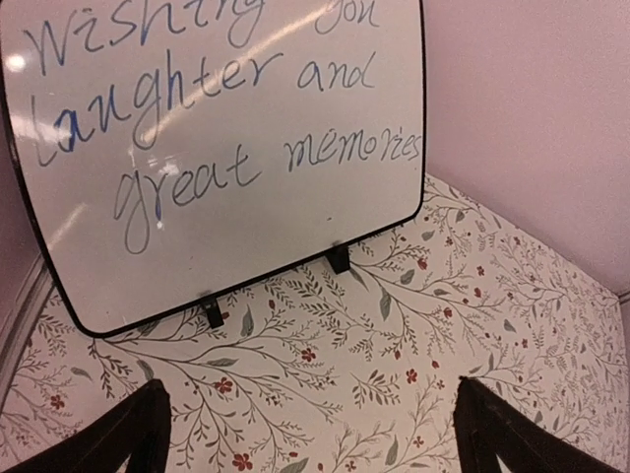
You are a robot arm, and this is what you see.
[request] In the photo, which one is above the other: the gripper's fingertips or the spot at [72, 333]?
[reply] The spot at [72, 333]
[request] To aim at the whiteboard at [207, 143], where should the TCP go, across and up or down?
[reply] Left 0.084 meters, up 0.043 meters
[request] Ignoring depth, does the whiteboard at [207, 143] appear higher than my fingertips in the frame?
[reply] Yes
